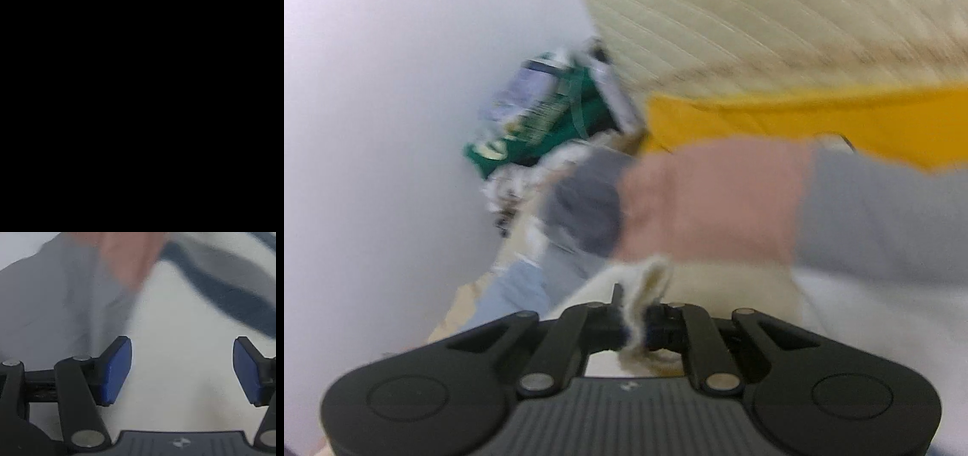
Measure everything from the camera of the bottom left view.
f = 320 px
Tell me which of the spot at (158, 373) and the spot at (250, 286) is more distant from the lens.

Farther: the spot at (250, 286)

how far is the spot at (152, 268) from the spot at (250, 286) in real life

Straight line: 0.095 m.

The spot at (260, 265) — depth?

0.279 m, roughly.

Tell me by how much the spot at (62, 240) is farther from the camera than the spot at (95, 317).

About 0.038 m further away.

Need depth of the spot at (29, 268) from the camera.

Roughly 0.254 m.

